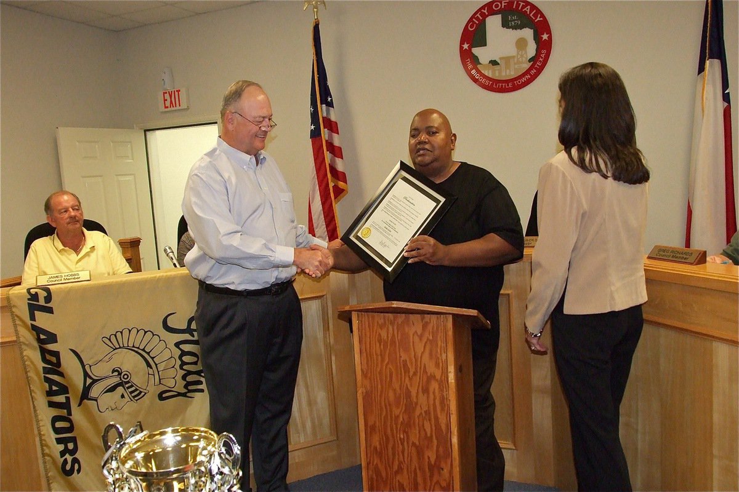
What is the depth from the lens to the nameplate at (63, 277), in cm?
212.7
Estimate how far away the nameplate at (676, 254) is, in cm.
189.1
